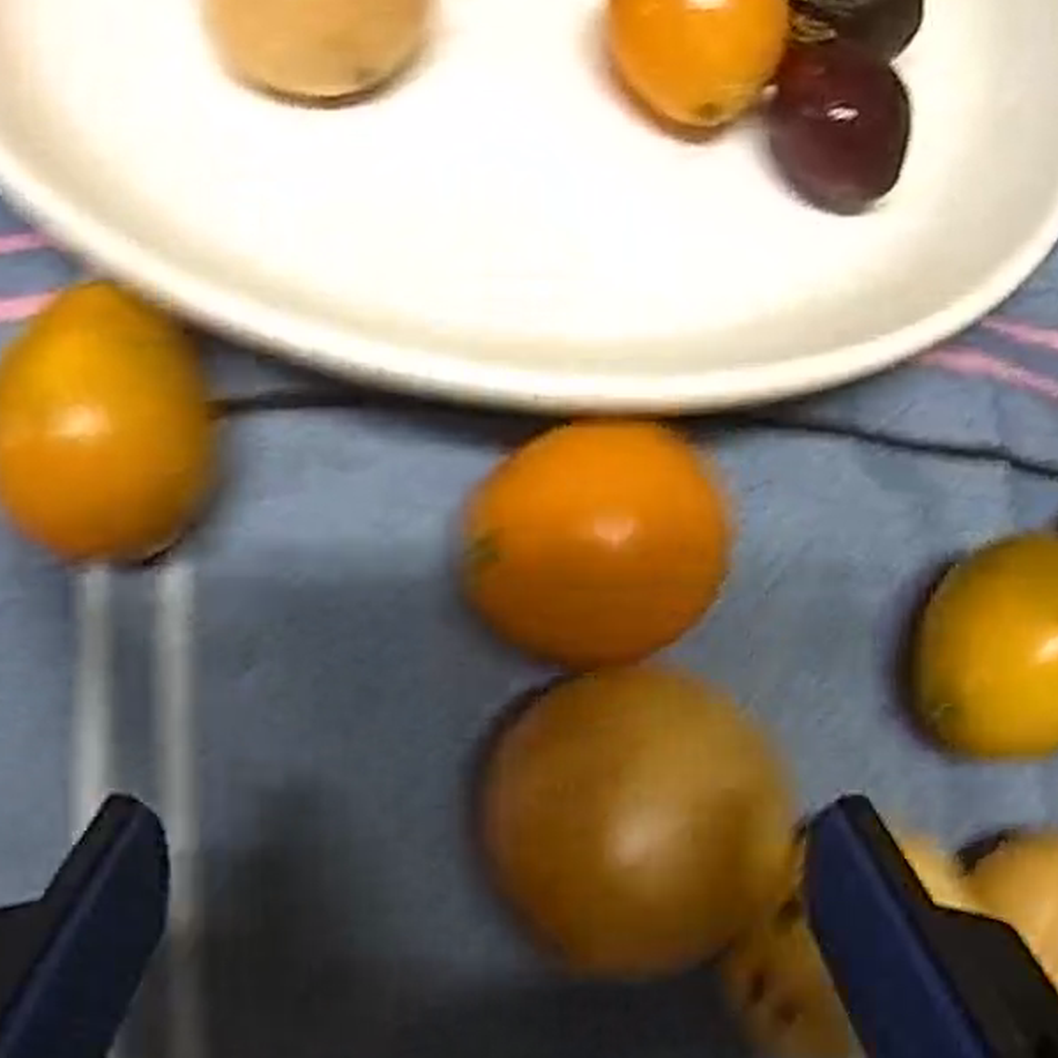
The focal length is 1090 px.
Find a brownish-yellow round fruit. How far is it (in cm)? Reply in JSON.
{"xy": [633, 803], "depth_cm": 13.9}
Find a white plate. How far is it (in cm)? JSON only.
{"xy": [485, 230], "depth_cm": 18.9}
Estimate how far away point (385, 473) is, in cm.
17.8
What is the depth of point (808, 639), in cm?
18.0
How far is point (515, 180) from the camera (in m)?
0.194
